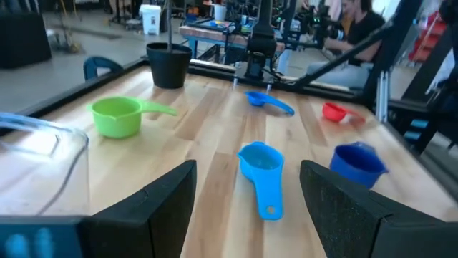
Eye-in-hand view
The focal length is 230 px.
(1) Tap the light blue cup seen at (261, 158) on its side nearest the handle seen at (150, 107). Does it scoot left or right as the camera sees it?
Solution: Right
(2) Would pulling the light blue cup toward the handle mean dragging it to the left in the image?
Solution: Yes
